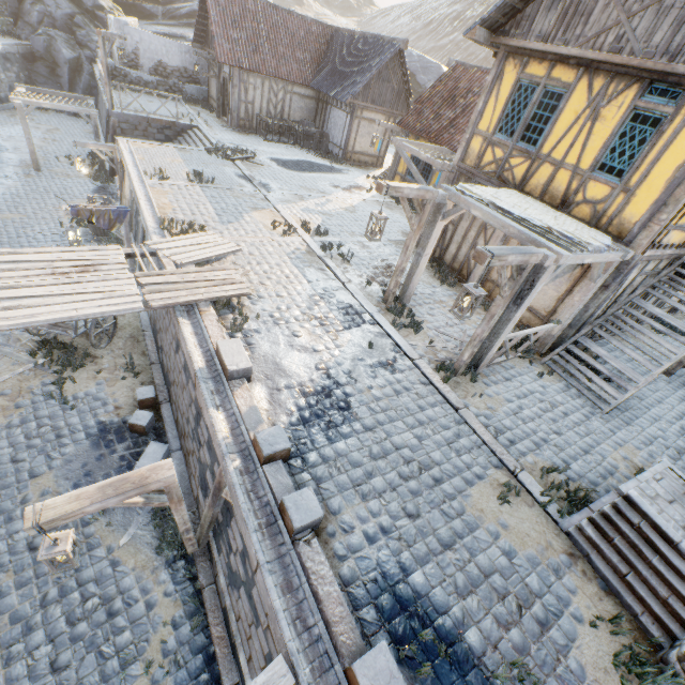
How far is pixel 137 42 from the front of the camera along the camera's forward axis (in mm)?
20672

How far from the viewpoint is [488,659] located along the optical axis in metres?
3.80

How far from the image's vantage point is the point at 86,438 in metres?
7.80

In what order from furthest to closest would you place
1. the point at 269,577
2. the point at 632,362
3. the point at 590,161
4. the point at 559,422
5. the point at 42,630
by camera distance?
the point at 632,362, the point at 590,161, the point at 559,422, the point at 42,630, the point at 269,577

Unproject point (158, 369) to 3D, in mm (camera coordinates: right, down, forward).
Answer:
(-4970, 739, 9273)

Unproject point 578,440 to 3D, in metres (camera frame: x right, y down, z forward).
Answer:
(4.77, 1.98, 6.92)

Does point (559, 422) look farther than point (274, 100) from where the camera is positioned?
No

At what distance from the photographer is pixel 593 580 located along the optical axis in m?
4.78

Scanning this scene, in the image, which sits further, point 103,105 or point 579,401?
point 103,105

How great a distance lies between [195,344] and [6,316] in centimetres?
277

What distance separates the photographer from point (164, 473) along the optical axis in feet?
14.3

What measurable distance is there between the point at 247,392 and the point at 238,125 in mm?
20403

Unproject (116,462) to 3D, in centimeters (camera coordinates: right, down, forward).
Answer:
(-500, 266, 756)

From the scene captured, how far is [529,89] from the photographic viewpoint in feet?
28.7

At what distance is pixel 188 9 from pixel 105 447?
1583 inches

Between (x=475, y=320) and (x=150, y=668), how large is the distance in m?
9.87

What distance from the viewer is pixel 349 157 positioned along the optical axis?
67.1 ft

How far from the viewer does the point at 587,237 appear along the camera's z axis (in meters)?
6.96

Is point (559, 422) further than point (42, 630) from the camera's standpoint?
Yes

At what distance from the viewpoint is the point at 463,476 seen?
556 cm

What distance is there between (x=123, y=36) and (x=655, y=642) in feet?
83.9

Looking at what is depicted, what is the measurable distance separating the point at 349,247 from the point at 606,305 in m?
7.32

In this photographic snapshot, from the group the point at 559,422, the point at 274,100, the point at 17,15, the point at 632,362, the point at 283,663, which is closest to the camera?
the point at 283,663
